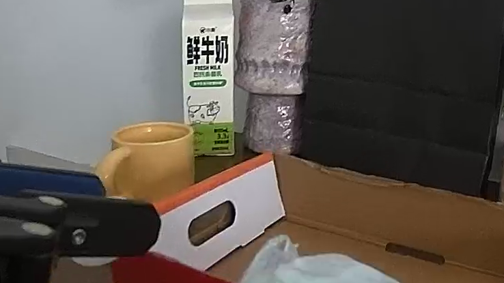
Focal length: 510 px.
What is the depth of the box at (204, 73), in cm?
71.0
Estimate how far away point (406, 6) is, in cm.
59.2
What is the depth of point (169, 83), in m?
0.910
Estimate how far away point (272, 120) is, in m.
0.726
